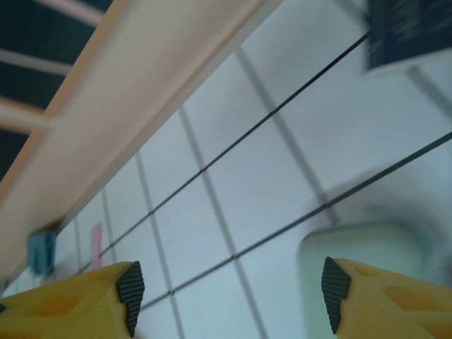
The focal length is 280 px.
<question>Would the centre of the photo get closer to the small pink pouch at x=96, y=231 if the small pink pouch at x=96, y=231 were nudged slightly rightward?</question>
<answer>Yes</answer>
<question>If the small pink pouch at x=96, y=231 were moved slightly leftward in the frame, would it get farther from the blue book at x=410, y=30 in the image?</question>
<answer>Yes</answer>
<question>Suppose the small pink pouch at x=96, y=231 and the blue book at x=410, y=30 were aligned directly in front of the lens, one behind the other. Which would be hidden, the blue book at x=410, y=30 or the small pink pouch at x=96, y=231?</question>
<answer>The small pink pouch</answer>
